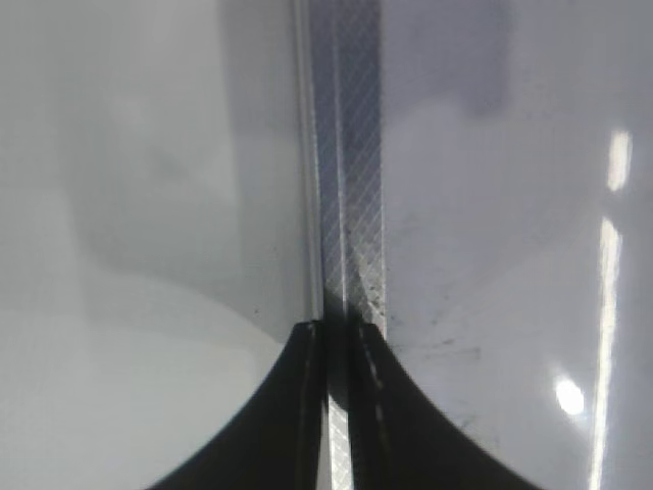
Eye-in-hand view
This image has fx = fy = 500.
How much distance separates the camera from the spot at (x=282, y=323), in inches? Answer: 5.3 in
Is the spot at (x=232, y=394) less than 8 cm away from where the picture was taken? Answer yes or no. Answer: no
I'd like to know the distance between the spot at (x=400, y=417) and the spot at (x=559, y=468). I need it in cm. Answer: 11.3 cm
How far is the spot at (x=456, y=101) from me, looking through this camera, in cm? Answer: 12.6 cm
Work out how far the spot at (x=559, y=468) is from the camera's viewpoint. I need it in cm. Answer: 16.0 cm
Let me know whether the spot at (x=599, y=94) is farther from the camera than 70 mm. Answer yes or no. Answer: yes
